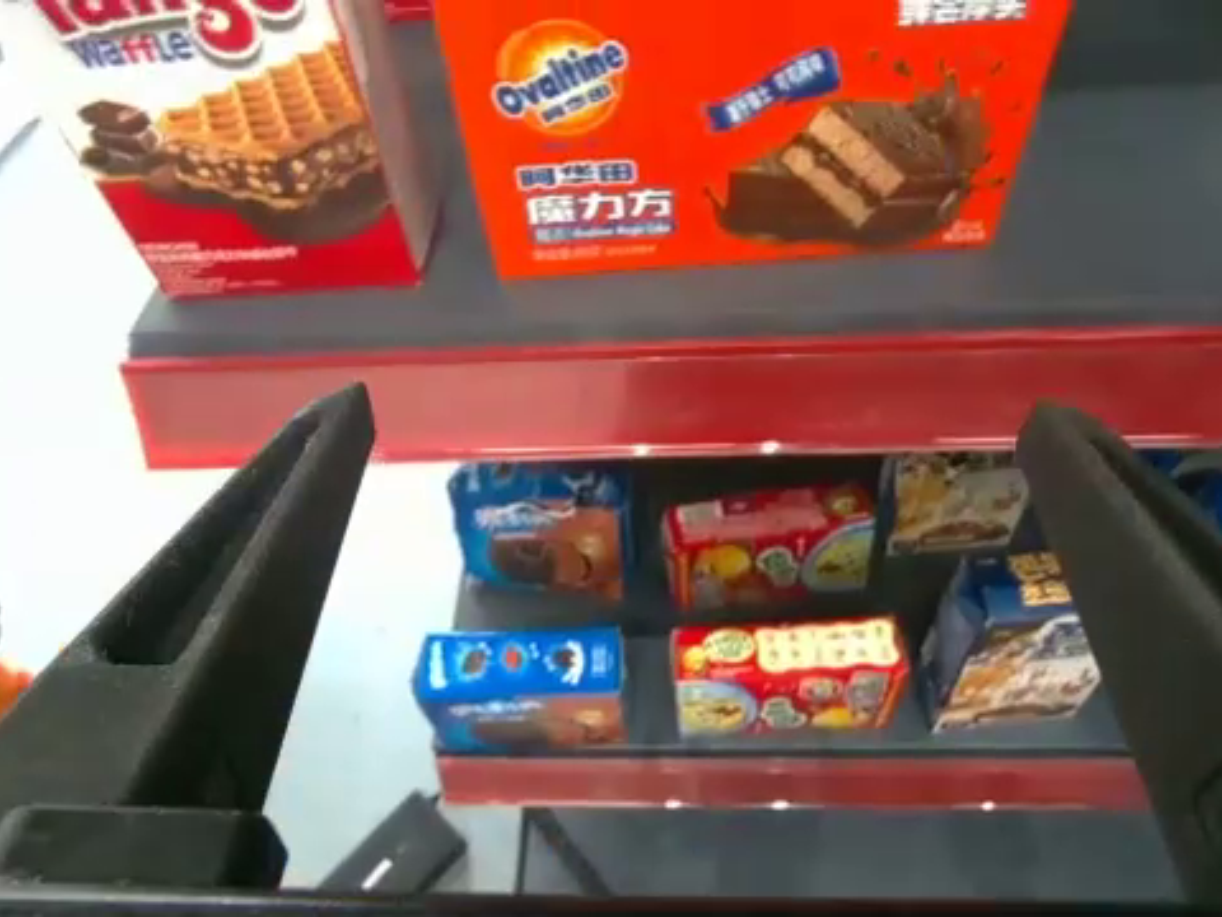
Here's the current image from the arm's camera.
Question: As the image shows it, is the dark blue cracker box at (518, 691) left or right of the waffle box at (716, 131)?
Answer: left

Question: To end up at the red box at (767, 676), should the dark blue cracker box at (518, 691) be nudged left or right?
Answer: right

Question: To end up at the waffle box at (716, 131), does the red box at (767, 676) have to move farther from the camera or closer to it?
Answer: closer

Question: Image-space vertical direction of the red box at (767, 676) relative to the waffle box at (716, 131): up or down?
Answer: down

Question: depth check: moving the waffle box at (716, 131) to the dark blue cracker box at (518, 691), does it go closer to the camera or farther from it?
Answer: farther

Question: To reach the waffle box at (716, 131) in this image, which way should the dark blue cracker box at (518, 691) go vertically?
Answer: up

